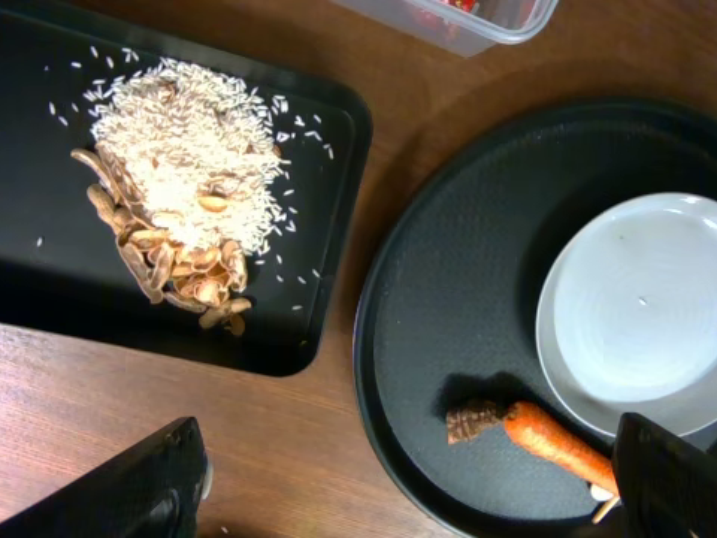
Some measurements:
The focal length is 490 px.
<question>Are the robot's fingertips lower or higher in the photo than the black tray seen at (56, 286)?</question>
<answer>lower</answer>
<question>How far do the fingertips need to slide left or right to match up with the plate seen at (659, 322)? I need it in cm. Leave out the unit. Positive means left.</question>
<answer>-19.2</answer>
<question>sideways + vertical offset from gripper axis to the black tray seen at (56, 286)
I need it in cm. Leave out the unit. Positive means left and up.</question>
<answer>23.8, -7.8</answer>
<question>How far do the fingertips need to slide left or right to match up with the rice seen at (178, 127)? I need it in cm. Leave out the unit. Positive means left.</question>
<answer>14.6</answer>
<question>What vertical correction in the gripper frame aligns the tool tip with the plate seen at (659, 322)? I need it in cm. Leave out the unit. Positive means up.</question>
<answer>-13.0</answer>
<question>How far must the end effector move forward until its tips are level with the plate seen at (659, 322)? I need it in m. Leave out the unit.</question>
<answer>0.250</answer>
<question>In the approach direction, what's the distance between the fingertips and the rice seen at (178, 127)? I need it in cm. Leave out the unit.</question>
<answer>23.8</answer>
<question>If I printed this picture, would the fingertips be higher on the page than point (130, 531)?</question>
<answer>yes</answer>
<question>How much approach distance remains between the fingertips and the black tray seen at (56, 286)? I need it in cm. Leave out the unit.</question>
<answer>21.1</answer>
